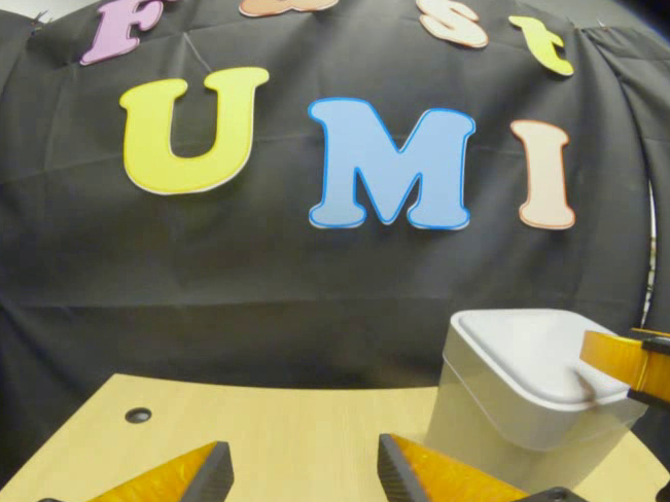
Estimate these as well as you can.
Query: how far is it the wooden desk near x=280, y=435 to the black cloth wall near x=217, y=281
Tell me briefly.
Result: Close to 411 mm.
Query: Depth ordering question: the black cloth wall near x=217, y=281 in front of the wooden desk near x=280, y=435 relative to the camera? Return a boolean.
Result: false
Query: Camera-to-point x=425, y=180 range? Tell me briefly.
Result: 764 mm.
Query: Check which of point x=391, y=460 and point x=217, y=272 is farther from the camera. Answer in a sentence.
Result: Point x=217, y=272 sits farther back.
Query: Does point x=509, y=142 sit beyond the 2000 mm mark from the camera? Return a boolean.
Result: false
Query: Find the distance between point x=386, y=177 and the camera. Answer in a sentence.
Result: The depth is 751 mm.
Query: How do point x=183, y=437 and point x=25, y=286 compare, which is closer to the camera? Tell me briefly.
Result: Should be point x=183, y=437.
